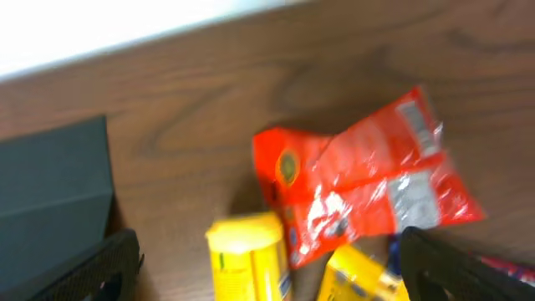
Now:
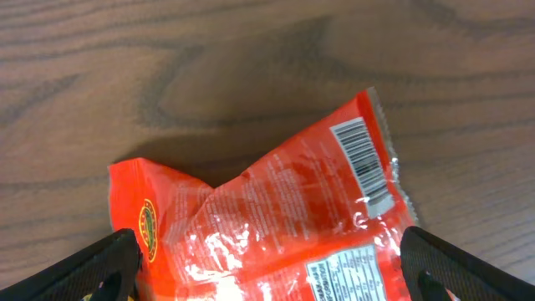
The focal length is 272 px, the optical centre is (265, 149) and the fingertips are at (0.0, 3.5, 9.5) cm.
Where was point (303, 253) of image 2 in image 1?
[384, 175]
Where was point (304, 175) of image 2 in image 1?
[383, 131]
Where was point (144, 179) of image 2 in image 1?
[280, 139]
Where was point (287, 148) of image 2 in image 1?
[372, 117]
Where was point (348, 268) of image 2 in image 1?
[412, 187]
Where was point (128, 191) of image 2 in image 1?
[267, 149]
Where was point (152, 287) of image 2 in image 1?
[292, 198]
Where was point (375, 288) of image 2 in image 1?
[428, 198]
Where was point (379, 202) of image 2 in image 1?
[429, 149]
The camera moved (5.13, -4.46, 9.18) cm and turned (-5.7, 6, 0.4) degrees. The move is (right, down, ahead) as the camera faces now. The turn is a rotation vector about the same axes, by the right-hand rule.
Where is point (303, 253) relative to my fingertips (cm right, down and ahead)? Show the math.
Match in image 1: (384, 175)
Lens distortion: small
Corrected for the turn = (384, 175) rotated by (5.7, -6, -0.4) degrees = (351, 147)
Parallax in y = 147 - 253 = -106 px
Pixels from centre = 147 - 149 = -2 px
Depth = (focal length · move down - pixels from centre · move ahead) / parallax = (272 · (-4.46) - (-2) · 9.18) / (-106) = (-1213.12 - (-18.36)) / (-106) = -1194.76 / (-106) = 11.3 cm
Right of the camera = (x - centre x) · depth / focal length = (303 - 265) · 11.3 / 272 = 1.6 cm
Down from the camera = (y - centre y) · depth / focal length = (253 - 149) · 11.3 / 272 = 4.3 cm
From the fingertips = (right, down, depth) - fingertips = (1.6, 4.3, 11.3) - (0.0, 3.5, 9.5) = (1.6, 0.8, 1.8) cm
If I closed now, would that point be between the fingertips? maybe
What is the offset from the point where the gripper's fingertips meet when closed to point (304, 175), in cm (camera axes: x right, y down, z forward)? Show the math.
Match in image 1: (383, 131)
Lens distortion: small
Corrected for the turn = (383, 131) rotated by (5.7, -6, -0.4) degrees = (351, 104)
Parallax in y = 104 - 175 = -71 px
Pixels from centre = 104 - 149 = -45 px
Depth = (focal length · move down - pixels from centre · move ahead) / parallax = (272 · (-4.46) - (-45) · 9.18) / (-71) = (-1213.12 - (-413.1)) / (-71) = -800.02 / (-71) = 11.3 cm
Right of the camera = (x - centre x) · depth / focal length = (304 - 265) · 11.3 / 272 = 1.6 cm
Down from the camera = (y - centre y) · depth / focal length = (175 - 149) · 11.3 / 272 = 1.1 cm
From the fingertips = (right, down, depth) - fingertips = (1.6, 1.1, 11.3) - (0.0, 3.5, 9.5) = (1.6, -2.4, 1.8) cm
If I closed now, would that point be between the fingertips? no
